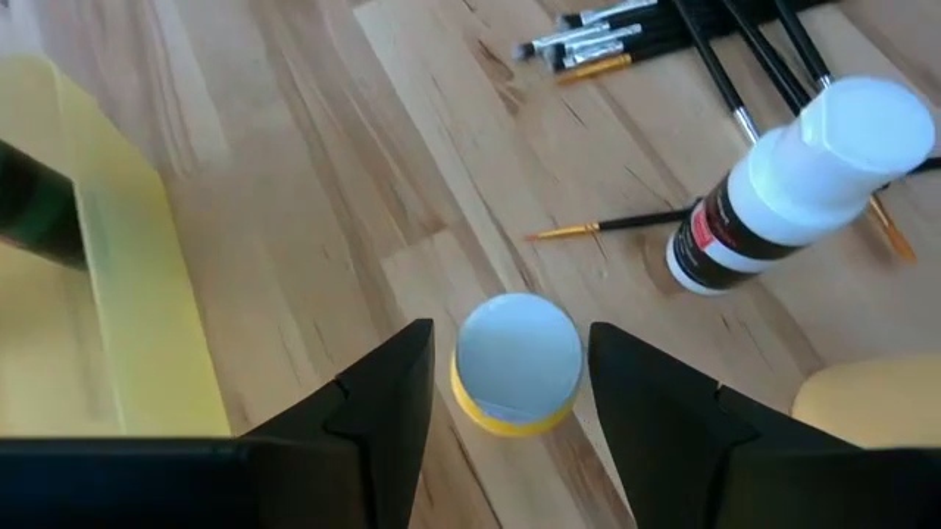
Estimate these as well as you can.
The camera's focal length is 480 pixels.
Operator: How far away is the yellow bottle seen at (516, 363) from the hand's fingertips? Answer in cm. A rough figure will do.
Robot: 1 cm
